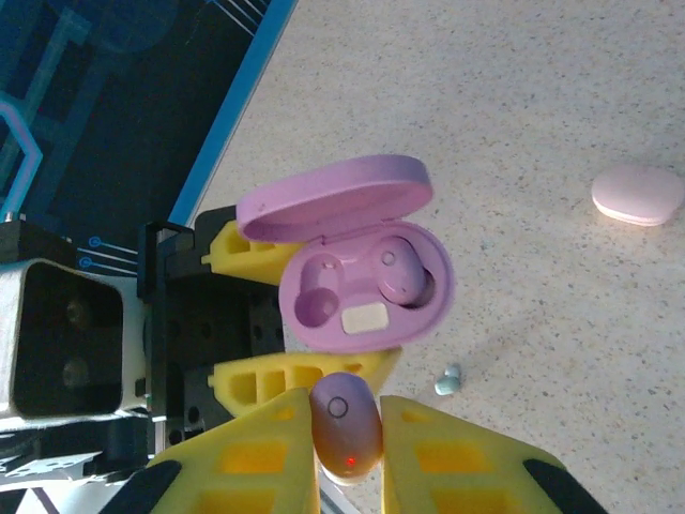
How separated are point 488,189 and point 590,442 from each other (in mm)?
231

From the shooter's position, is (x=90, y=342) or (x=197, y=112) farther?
(x=197, y=112)

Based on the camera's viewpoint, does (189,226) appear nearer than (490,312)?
No

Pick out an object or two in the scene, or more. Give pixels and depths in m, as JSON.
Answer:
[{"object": "tiny mint earbud", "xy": [447, 378], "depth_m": 0.375}, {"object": "closed oval case", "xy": [638, 195], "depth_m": 0.310}, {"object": "held earbud", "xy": [345, 420], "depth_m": 0.083}]

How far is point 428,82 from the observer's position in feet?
1.565

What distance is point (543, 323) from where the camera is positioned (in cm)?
34.9

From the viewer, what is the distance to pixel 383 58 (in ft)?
1.725

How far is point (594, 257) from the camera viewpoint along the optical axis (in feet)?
1.113

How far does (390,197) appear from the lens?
0.121 m

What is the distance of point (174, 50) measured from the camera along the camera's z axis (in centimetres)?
64.9

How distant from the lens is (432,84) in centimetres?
47.4

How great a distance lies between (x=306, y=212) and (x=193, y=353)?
3.19 inches

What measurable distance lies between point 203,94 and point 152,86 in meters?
0.086

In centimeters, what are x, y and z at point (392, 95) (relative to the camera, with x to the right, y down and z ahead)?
(5.8, -19.9, 50.4)

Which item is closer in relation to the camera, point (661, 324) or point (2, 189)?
point (661, 324)

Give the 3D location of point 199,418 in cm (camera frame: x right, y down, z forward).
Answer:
(-5.0, 5.5, 14.5)

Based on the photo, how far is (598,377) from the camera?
1.042 feet

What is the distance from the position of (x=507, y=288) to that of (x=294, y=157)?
0.339 metres
